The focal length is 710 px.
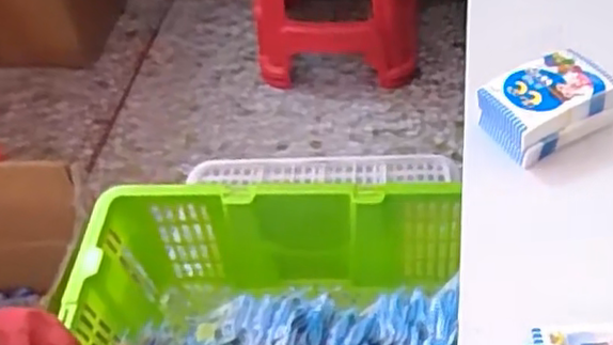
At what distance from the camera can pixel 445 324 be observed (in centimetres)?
78.9

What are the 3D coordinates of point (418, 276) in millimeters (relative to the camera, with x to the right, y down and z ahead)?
(149, 137, 923)

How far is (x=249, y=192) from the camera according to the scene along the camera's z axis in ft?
2.81

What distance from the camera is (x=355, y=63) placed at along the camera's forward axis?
5.514ft

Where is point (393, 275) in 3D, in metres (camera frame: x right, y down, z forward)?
(0.116, 0.135, 0.924)

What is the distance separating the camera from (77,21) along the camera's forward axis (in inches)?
64.48

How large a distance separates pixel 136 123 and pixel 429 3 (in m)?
0.74

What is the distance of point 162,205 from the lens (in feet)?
2.90

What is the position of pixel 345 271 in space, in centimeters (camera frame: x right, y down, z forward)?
(5.3, 13.1, 92.8)

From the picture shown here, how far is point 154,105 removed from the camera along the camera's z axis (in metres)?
1.70

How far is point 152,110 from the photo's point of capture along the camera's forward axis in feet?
5.58

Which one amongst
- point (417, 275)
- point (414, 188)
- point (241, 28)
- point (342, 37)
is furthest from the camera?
point (241, 28)

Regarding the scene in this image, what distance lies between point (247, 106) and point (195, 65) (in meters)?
0.24

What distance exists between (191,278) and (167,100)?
0.84 metres

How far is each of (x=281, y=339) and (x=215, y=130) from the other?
0.89 metres

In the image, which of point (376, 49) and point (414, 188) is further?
point (376, 49)

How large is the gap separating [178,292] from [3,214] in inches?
10.29

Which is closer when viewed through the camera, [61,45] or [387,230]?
[387,230]

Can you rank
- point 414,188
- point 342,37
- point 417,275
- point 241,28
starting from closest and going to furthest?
point 414,188, point 417,275, point 342,37, point 241,28

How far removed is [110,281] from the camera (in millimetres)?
848

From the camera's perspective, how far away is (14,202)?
1.02 metres

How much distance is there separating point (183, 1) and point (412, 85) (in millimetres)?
675
